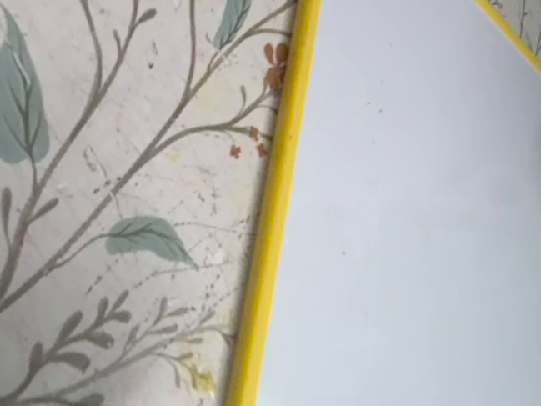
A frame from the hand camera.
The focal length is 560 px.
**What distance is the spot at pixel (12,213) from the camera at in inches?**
In camera coordinates, the spot at pixel (12,213) has a depth of 4.2 inches.

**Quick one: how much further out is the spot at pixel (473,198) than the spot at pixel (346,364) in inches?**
Subtracting the depth of the spot at pixel (346,364) from that of the spot at pixel (473,198) gives 2.9 inches.

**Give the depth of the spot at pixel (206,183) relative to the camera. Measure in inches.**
The z-distance from the camera to the spot at pixel (206,183) is 5.9 inches.

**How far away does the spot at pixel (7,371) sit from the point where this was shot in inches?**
From where the picture was taken, the spot at pixel (7,371) is about 4.0 inches away.

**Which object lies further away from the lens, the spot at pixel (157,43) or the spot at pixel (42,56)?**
In terms of distance to the camera, between the spot at pixel (157,43) and the spot at pixel (42,56) the larger belongs to the spot at pixel (157,43).

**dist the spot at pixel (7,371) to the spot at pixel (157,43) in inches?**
The distance separating the spot at pixel (7,371) and the spot at pixel (157,43) is roughly 3.3 inches.

